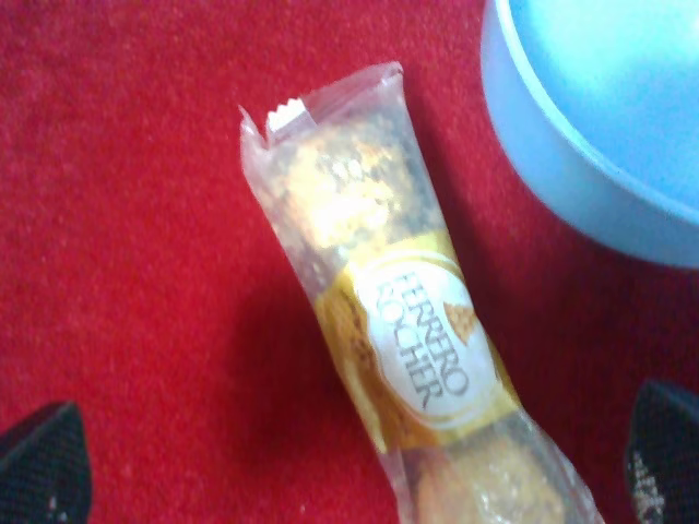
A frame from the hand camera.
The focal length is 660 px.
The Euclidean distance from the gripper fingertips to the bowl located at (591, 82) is 0.12m.
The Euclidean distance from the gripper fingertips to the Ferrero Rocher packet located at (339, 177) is 0.06m.
